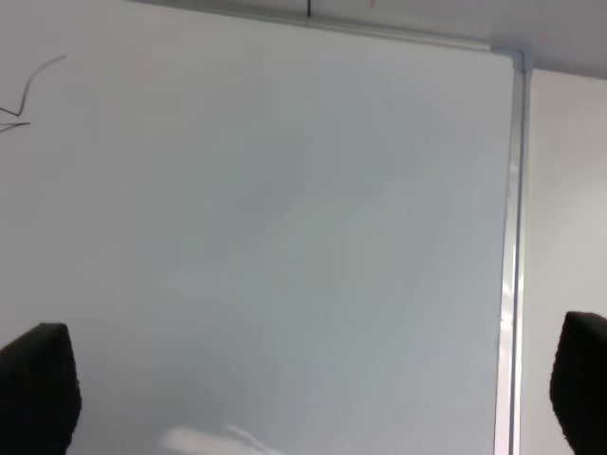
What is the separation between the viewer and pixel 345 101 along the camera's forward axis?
2.010 ft

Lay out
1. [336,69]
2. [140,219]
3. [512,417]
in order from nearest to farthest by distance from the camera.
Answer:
[512,417] < [140,219] < [336,69]

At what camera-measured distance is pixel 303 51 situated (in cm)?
64.6

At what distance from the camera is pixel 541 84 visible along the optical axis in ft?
2.119

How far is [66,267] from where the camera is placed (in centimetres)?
49.4

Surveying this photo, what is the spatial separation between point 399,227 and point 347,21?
276mm

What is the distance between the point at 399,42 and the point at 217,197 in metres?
0.287

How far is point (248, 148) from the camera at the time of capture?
0.574 meters

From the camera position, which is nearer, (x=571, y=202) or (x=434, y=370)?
(x=434, y=370)

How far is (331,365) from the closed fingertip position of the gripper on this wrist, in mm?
337

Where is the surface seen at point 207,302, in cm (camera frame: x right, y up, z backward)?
(-7.9, -6.0, -48.1)

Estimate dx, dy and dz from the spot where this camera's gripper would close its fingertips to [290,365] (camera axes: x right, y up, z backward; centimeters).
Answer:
(-1.3, -7.5, -32.9)

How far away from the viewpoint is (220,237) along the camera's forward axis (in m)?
0.517

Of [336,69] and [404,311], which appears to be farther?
[336,69]

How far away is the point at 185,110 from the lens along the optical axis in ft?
1.958

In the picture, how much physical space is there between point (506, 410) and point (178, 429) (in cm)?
24.0

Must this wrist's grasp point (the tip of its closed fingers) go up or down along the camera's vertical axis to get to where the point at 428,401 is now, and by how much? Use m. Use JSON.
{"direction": "down", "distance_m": 0.097}

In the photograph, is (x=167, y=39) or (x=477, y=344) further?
(x=167, y=39)

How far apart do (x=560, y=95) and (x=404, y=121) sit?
18.3 centimetres

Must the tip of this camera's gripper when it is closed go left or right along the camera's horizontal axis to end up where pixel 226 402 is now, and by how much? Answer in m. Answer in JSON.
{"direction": "left", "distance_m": 0.061}

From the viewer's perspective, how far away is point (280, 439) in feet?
1.358

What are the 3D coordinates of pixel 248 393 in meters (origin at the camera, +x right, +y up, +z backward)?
(-0.040, -0.123, -0.435)

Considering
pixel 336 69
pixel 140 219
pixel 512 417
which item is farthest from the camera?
pixel 336 69

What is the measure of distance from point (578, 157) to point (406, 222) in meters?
0.198

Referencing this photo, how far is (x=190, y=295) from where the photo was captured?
48.4 cm

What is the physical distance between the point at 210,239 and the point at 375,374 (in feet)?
0.618

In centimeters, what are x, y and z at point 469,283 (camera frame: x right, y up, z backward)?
(14.4, -4.5, -49.0)
